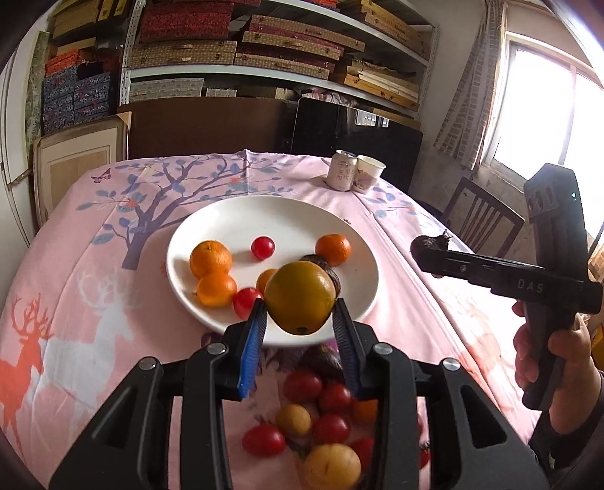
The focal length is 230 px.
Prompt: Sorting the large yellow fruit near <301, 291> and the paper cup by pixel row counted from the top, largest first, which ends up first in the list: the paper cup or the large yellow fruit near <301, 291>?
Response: The large yellow fruit.

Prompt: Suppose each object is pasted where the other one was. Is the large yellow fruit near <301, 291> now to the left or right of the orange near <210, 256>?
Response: Left.

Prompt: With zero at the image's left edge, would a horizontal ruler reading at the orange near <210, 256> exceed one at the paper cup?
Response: No.

